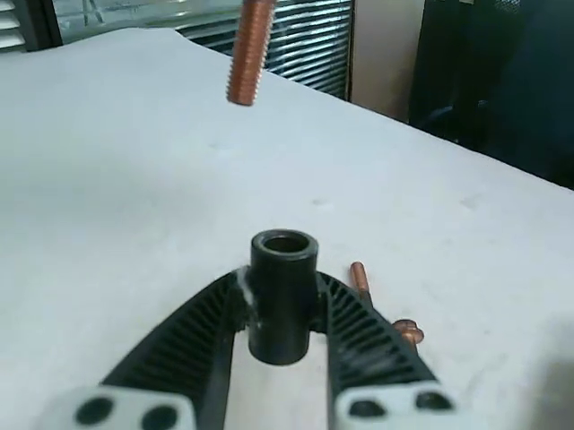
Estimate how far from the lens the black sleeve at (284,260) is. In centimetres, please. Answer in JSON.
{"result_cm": 11.1}
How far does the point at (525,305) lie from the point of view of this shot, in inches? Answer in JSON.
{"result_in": 10.9}
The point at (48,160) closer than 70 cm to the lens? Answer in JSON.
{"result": true}
